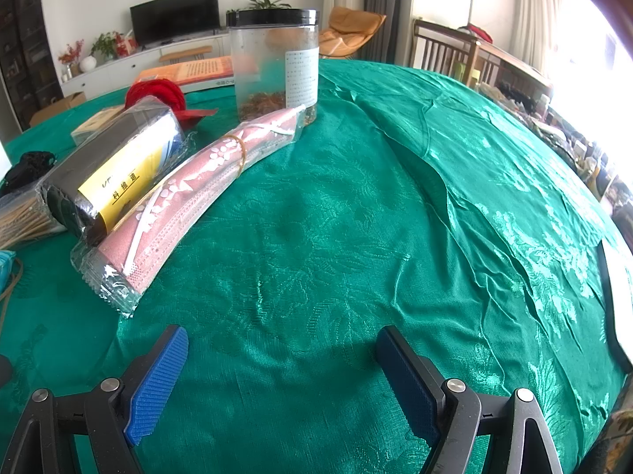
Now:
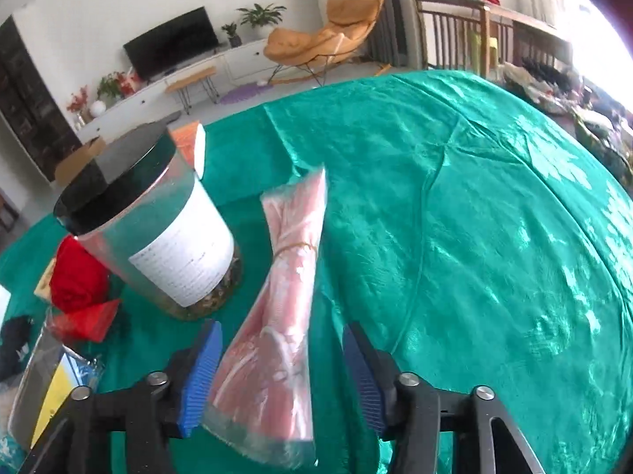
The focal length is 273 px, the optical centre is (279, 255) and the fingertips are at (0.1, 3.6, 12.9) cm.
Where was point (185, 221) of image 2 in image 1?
[316, 55]
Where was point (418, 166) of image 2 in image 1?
[417, 103]
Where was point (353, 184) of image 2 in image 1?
[378, 99]
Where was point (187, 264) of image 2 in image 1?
[308, 78]
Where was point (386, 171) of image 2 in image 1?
[397, 99]
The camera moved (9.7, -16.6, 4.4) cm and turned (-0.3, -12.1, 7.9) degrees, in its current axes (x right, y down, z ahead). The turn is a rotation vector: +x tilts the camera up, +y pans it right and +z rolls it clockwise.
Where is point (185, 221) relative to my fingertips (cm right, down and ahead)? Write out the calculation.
Match in image 1: (316, 55)
Lens distortion: too large to triangulate
Depth by eye ~ 14.0 cm
Right of the camera ~ -5.0 cm
Down from the camera ~ -1.8 cm
Offset = (right, down, depth) - fingertips = (-5.0, -1.8, 14.0) - (0.1, 3.6, 12.9) = (-5.1, -5.4, 1.1) cm
Between the fingers? no
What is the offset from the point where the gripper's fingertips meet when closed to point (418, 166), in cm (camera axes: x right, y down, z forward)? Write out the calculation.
Match in image 1: (417, 103)
Lens distortion: too large to triangulate
Depth by eye ~ 21.6 cm
Right of the camera ~ 12.8 cm
Down from the camera ~ -8.1 cm
Offset = (right, down, depth) - fingertips = (12.8, -8.1, 21.6) - (0.1, 3.6, 12.9) = (12.7, -11.7, 8.7) cm
Between the fingers? no
